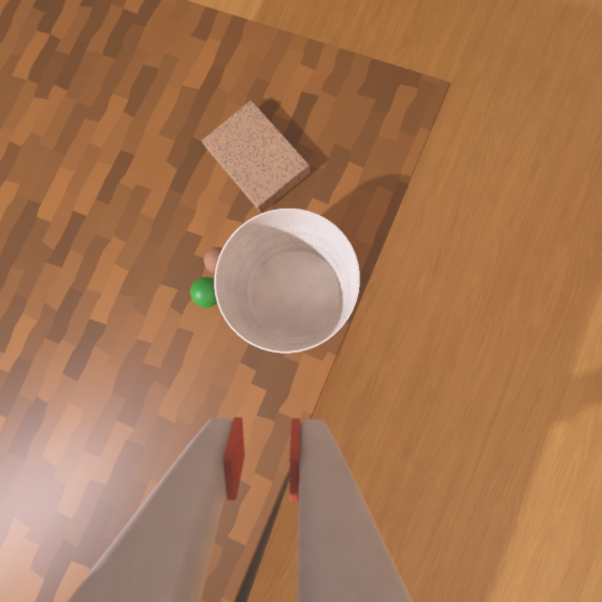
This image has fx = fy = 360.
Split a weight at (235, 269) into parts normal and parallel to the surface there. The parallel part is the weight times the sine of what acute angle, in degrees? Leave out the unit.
80
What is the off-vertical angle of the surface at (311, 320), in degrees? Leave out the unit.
90
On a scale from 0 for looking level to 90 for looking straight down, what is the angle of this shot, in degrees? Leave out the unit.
81
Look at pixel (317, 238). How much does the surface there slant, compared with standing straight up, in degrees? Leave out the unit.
11
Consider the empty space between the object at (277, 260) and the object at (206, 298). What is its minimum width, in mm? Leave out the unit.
28
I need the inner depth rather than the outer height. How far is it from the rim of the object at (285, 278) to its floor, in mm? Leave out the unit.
89
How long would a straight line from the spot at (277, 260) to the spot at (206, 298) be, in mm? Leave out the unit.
92
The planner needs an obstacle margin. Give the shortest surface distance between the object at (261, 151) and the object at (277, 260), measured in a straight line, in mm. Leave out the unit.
51
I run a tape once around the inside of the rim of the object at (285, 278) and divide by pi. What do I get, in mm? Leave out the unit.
130
